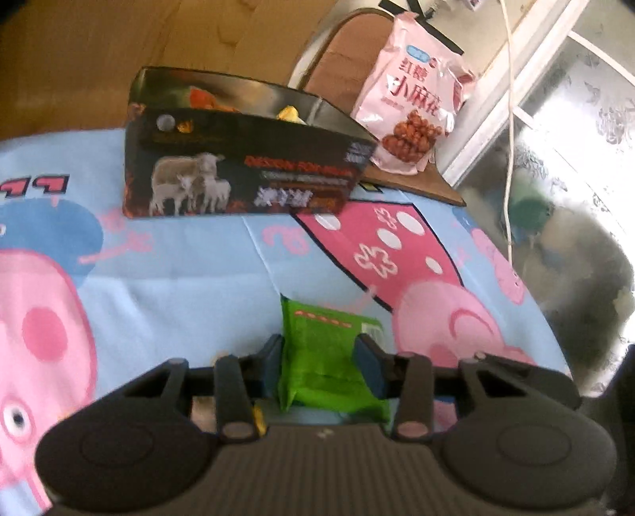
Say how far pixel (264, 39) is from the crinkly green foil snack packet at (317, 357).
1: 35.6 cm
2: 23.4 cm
1: 35.6 cm
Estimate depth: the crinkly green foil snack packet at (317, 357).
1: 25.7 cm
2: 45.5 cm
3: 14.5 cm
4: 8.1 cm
3: 14.5 cm
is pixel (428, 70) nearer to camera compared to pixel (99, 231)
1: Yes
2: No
2: No
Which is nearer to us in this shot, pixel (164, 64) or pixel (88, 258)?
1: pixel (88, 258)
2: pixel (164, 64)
1: pixel (88, 258)
